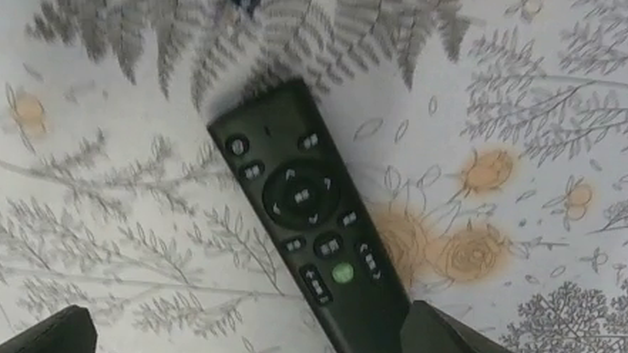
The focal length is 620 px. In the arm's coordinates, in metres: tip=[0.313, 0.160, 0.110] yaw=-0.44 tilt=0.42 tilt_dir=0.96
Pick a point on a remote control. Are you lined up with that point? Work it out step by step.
Remote control: at (272, 137)
Spot straight below the gripper: (231, 176)
Gap right in the picture ~ 0.016 m
Gap up in the picture ~ 0.015 m
Picture right, in the arm's axes = (cos(yaw), sin(yaw)) = (cos(-0.44), sin(-0.44)) = (0.905, -0.426)
Picture up, in the arm's axes = (-sin(yaw), cos(yaw)) = (0.426, 0.905)
Move = gap right * picture right + gap up * picture up = 0.016 * (0.905, -0.426) + 0.015 * (0.426, 0.905) = (0.021, 0.007) m
Target = tip + move = (0.313, 0.160) + (0.021, 0.007) = (0.334, 0.167) m
Length of the move = sqrt(0.021**2 + 0.007**2) = 0.022 m
Lined up (within 0.02 m)? 0.022 >= 0.02, so no
